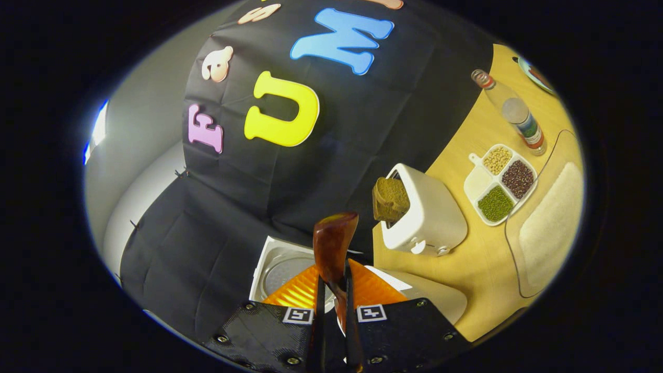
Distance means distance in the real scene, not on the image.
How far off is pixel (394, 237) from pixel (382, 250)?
0.365m
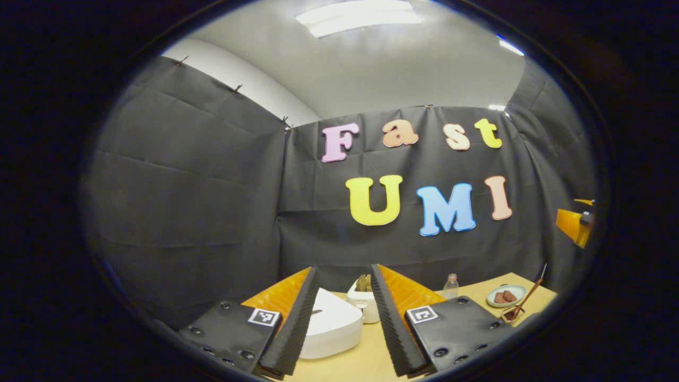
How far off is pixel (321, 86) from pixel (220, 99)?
2.049m
